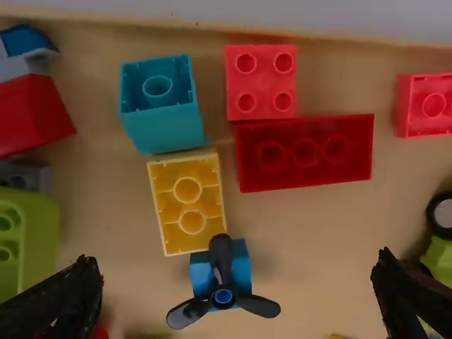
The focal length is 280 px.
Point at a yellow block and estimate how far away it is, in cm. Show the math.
Location: (186, 179)
Edge pixels: (181, 152), (197, 251)
Size in the image = √((197 − 181)² + (251 − 152)²) = 100 px
Actual size ≈ 5.1 cm
Distance from the camera = focal length × actual size / size in the image = 280 × 5.1 / 100 = 14.3 cm
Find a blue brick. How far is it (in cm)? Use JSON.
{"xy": [160, 118], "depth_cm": 11.5}
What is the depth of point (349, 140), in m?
0.134
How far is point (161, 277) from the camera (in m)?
0.167
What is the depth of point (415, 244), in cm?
17.6
